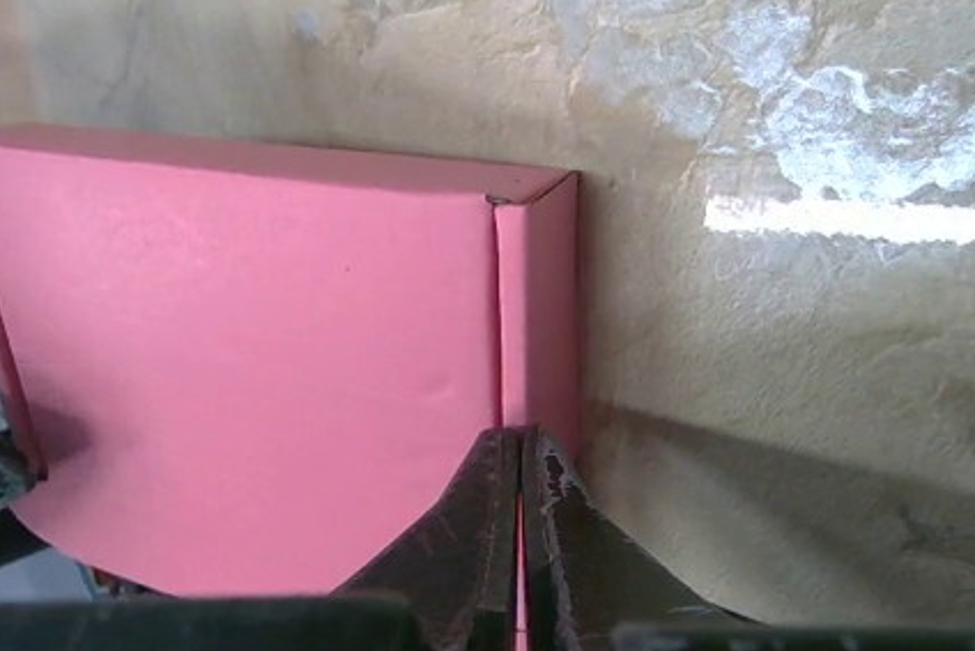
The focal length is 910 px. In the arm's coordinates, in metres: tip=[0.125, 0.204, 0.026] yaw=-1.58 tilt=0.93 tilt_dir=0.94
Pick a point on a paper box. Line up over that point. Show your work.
Paper box: pixel (254, 343)
Spot straight below the gripper: (613, 408)
Error right in the picture ≈ -0.047 m
Error up in the picture ≈ 0.011 m
Picture right, in the arm's axes = (cos(yaw), sin(yaw)) = (cos(-1.58), sin(-1.58)) = (-0.009, -1.000)
Picture up, in the arm's axes = (-sin(yaw), cos(yaw)) = (1.000, -0.009)
Move = error right × picture right + error up × picture up = -0.047 × (-0.009, -1.000) + 0.011 × (1.000, -0.009) = (0.011, 0.047) m
Goal = tip + move = (0.125, 0.204) + (0.011, 0.047) = (0.136, 0.251) m
Length of the move = √(0.011² + 0.047²) = 0.048 m
Lined up before the move (within 0.02 m)? 0.048 ≥ 0.02, so no
